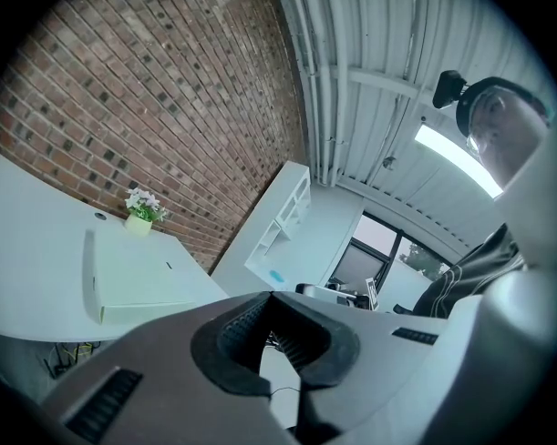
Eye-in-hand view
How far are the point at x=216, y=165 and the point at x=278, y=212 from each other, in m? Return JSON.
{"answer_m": 0.66}
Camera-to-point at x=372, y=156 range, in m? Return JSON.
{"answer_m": 1.77}
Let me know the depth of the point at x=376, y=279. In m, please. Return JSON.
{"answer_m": 2.17}
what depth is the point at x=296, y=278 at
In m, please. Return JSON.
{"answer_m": 2.06}
